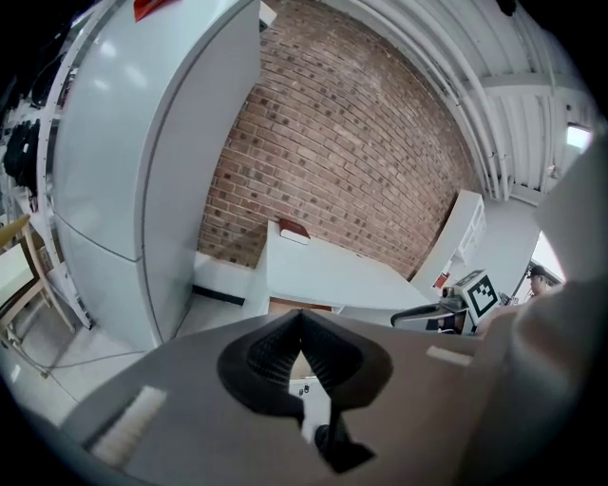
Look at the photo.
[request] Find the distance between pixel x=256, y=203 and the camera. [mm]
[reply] Somewhere near 837 millimetres.
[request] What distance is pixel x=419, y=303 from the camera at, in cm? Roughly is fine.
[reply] Somewhere near 75 centimetres.
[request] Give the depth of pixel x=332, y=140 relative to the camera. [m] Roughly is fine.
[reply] About 0.76 metres.
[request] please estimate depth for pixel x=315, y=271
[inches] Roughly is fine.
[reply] I'd say 22 inches.
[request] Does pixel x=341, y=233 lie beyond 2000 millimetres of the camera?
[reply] no
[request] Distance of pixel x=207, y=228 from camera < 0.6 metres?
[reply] no
